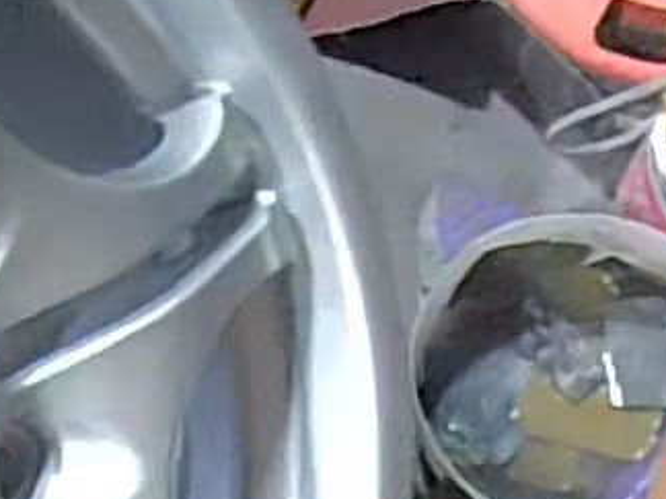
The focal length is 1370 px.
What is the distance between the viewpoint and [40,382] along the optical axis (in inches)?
18.71

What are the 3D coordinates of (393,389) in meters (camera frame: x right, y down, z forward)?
(0.025, 0.058, 0.572)

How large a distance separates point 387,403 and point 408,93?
0.25m

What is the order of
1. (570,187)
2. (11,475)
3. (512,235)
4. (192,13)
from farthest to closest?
1. (570,187)
2. (512,235)
3. (192,13)
4. (11,475)

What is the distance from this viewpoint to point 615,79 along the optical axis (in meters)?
0.70

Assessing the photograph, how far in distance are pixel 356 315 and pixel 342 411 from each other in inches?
1.62

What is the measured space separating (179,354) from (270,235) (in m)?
0.07

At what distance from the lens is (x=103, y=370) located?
0.49 m

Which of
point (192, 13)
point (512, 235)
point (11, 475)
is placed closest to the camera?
point (11, 475)

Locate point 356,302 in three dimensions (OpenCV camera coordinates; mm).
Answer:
(10, 22, 570)

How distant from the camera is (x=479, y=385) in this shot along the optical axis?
27.36 inches

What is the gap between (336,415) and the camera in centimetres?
57.6

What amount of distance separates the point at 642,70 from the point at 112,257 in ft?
1.08

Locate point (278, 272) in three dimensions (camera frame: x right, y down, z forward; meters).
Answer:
(-0.023, 0.010, 0.583)

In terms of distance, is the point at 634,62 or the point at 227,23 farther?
the point at 634,62

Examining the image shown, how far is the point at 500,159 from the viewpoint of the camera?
78.4 cm

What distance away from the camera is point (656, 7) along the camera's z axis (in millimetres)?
703

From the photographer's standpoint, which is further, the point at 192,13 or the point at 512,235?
the point at 512,235

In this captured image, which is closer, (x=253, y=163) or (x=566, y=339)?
(x=253, y=163)

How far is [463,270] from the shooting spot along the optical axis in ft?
2.28

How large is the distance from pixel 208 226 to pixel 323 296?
56 mm

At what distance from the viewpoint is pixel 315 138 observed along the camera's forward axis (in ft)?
1.83

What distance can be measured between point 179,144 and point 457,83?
0.946 ft
